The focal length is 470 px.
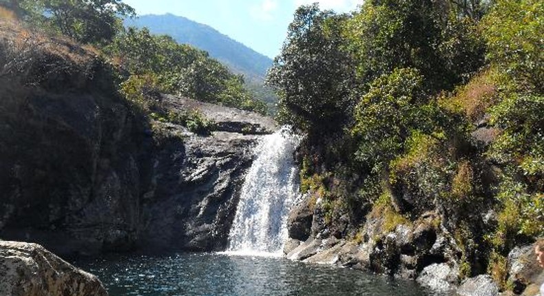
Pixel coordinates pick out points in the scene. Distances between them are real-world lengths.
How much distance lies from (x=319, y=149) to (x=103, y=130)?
61.3ft

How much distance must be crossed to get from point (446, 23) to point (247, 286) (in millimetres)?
21196

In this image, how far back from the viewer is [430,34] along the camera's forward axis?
95.3 ft

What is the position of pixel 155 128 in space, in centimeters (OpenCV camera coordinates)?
(-1156, -194, 4666)

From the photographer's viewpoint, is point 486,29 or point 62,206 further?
point 62,206

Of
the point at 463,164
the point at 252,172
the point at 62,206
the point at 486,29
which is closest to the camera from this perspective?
the point at 463,164

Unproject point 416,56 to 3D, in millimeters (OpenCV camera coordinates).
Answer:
(8836, -5631, 28859)

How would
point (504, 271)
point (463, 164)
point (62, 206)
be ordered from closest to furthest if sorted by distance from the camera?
point (504, 271), point (463, 164), point (62, 206)

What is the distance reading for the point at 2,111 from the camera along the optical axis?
34.6 meters

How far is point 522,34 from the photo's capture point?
16.7m

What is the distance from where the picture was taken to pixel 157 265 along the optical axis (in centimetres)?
2997

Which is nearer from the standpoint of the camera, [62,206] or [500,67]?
[500,67]

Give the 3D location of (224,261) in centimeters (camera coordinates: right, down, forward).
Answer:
(-316, 752, 3109)

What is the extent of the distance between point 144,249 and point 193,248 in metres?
4.03

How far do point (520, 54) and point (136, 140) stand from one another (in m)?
35.8

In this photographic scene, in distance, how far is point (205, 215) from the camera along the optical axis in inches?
1610

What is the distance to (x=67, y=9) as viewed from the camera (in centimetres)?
5819

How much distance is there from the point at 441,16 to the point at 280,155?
62.6 ft

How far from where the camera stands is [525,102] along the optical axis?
16.1m

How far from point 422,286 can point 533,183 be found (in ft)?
20.8

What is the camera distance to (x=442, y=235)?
22109 millimetres

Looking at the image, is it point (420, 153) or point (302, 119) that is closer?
point (420, 153)

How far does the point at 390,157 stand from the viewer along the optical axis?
26359 millimetres
